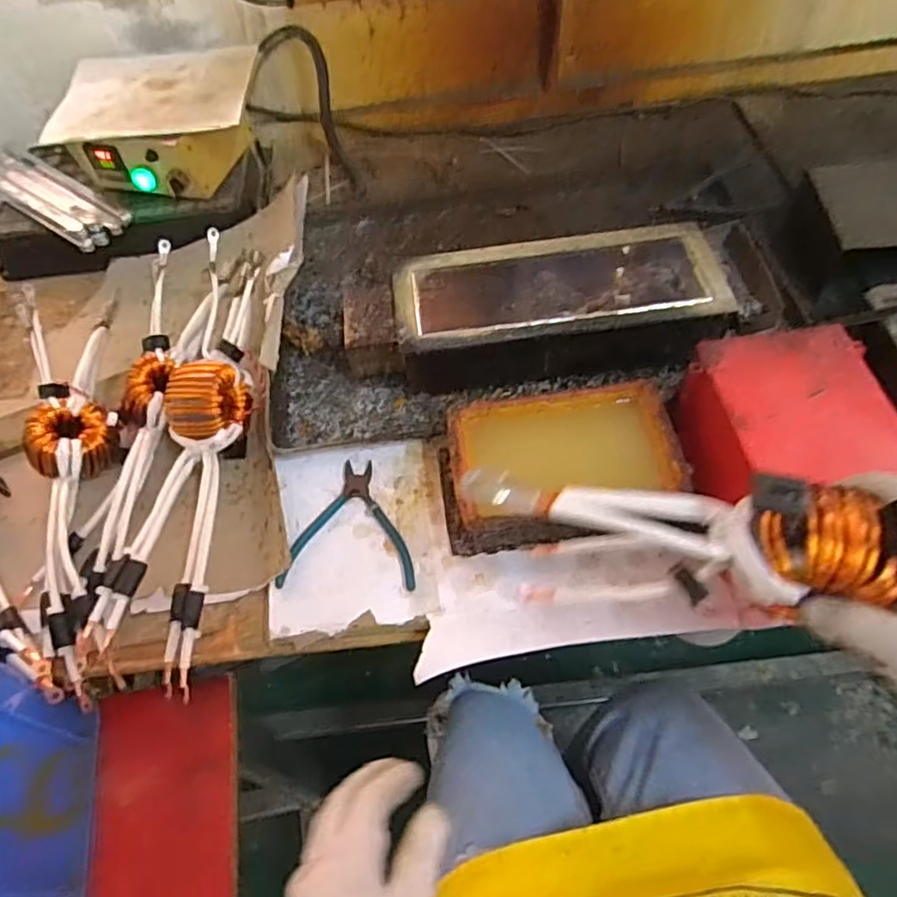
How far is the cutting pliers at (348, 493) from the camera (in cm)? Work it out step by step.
Edge pixels: (274, 579), (416, 579)
True size across the view ≈ 13.7 cm
Size in the image = 416 - 274 = 142 px
Focal length ≈ 640 px
Depth = focal length × true size / size in the image = 640 × 13.7 / 142 = 61.7 cm
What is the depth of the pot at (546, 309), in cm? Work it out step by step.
Edge pixels: (396, 329), (732, 287)
True size across the view ≈ 37.0 cm
Size in the image = √((732 - 396)² + (329 - 287)²) = 339 px
Depth = focal length × true size / size in the image = 640 × 37.0 / 339 = 69.9 cm
